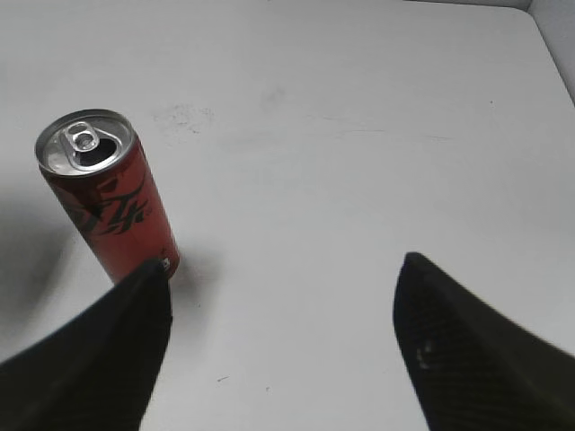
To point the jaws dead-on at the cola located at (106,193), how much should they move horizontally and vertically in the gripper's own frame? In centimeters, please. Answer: In the end effector's frame, pointing the fingers straight at the cola located at (106,193) calls for a shift of 9 cm to the left and 2 cm down.
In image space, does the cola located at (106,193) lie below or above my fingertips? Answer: In the picture, the cola located at (106,193) is above the fingertips.
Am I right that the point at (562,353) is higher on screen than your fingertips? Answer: No.
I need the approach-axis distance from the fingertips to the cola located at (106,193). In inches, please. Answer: Counting only the direction the gripper points, the cola located at (106,193) is ahead of the jaw tips by 5 in.
